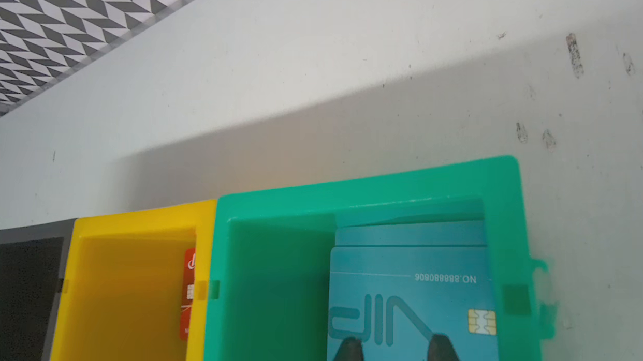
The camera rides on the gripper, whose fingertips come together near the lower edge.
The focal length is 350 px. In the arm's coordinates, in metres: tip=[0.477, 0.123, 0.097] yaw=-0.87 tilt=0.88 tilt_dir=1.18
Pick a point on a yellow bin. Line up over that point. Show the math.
Yellow bin: pixel (122, 318)
Going straight down, the gripper lands at: (451, 326)
Gap right in the picture ≈ -0.184 m
Gap up in the picture ≈ -0.006 m, ignoring height (the point only appears above the landing spot because of the viewpoint)
Picture right, in the arm's axes = (cos(yaw), sin(yaw)) = (cos(-0.87), sin(-0.87)) = (0.645, -0.764)
Picture up, in the arm's axes = (-sin(yaw), cos(yaw)) = (0.764, 0.645)
Move = gap right × picture right + gap up × picture up = -0.184 × (0.645, -0.764) + (-0.006) × (0.764, 0.645) = (-0.123, 0.137) m
New position = tip + move = (0.477, 0.123) + (-0.123, 0.137) = (0.354, 0.260) m
Length of the move = √((-0.123)² + 0.137²) = 0.184 m
Lined up before the move (within 0.02 m)? 0.184 ≥ 0.02, so no
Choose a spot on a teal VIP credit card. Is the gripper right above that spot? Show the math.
Teal VIP credit card: pixel (413, 296)
Going straight down, the gripper lands at: (451, 326)
Gap right in the picture ≈ -0.016 m
Gap up in the picture ≈ 0.011 m
Picture right, in the arm's axes = (cos(yaw), sin(yaw)) = (cos(-0.87), sin(-0.87)) = (0.645, -0.764)
Picture up, in the arm's axes = (-sin(yaw), cos(yaw)) = (0.764, 0.645)
Move = gap right × picture right + gap up × picture up = -0.016 × (0.645, -0.764) + 0.011 × (0.764, 0.645) = (-0.002, 0.019) m
New position = tip + move = (0.477, 0.123) + (-0.002, 0.019) = (0.475, 0.142) m
Length of the move = √((-0.002)² + 0.019²) = 0.019 m
Lined up (within 0.02 m)? 0.019 < 0.02, so yes
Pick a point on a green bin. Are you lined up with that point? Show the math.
Green bin: pixel (272, 318)
Going straight down, the gripper lands at: (451, 326)
Gap right in the picture ≈ -0.066 m
Gap up in the picture ≈ 0.002 m
Picture right, in the arm's axes = (cos(yaw), sin(yaw)) = (cos(-0.87), sin(-0.87)) = (0.645, -0.764)
Picture up, in the arm's axes = (-sin(yaw), cos(yaw)) = (0.764, 0.645)
Move = gap right × picture right + gap up × picture up = -0.066 × (0.645, -0.764) + 0.002 × (0.764, 0.645) = (-0.041, 0.052) m
New position = tip + move = (0.477, 0.123) + (-0.041, 0.052) = (0.436, 0.175) m
Length of the move = √((-0.041)² + 0.052²) = 0.066 m
Lined up (within 0.02 m)? 0.066 ≥ 0.02, so no
